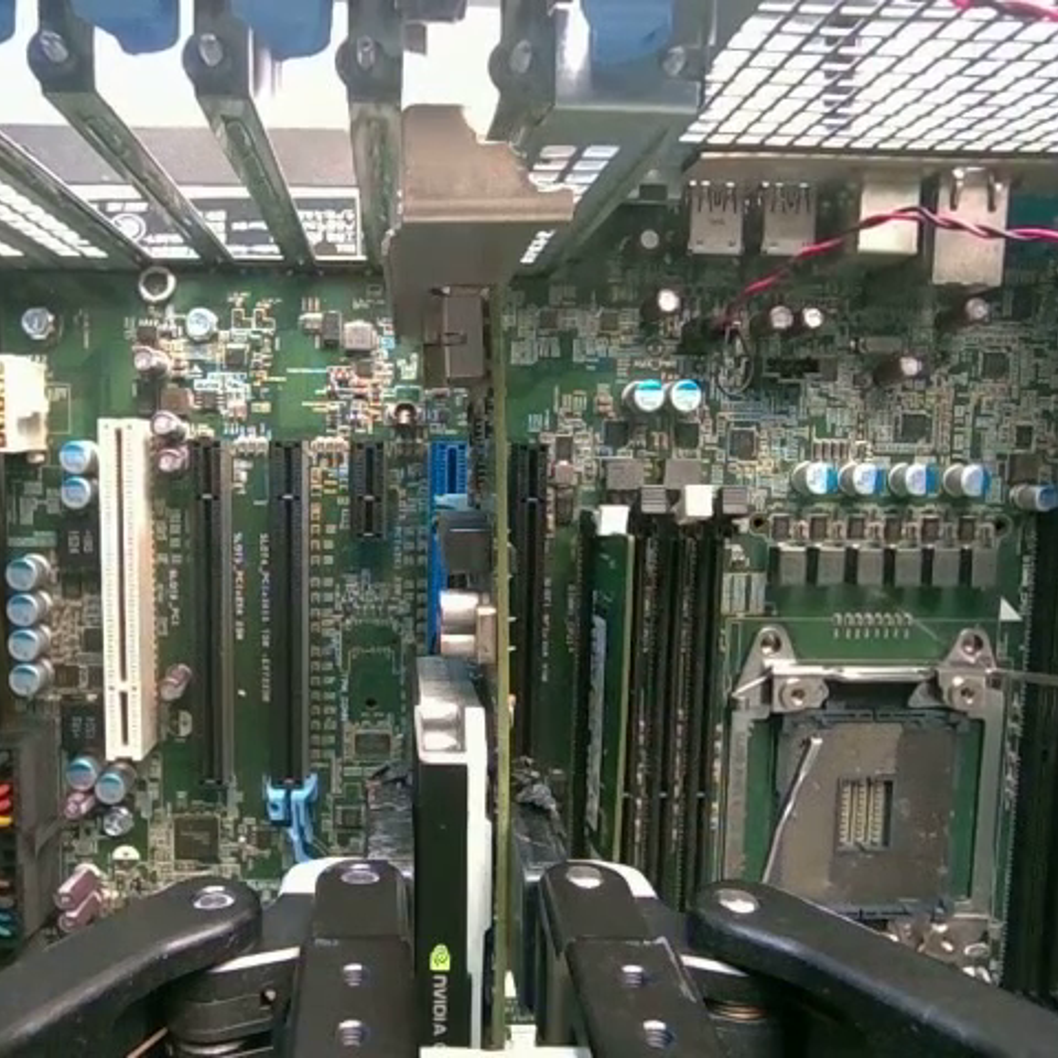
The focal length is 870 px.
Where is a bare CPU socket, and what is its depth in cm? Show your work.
Position in the image: (867, 783)
Endpoints: (733, 760), (1004, 771)
Span in the image = sqrt((1004 - 733)**2 + (771 - 760)**2) = 271 px
True span ~ 7.7 cm
Depth = focal length * true span / span in the image = 870 * 7.7 / 271 = 24.7 cm
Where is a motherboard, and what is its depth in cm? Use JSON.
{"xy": [305, 640], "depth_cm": 22.8}
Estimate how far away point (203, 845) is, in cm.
23.5
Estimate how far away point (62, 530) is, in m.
0.23
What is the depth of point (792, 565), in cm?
22.5
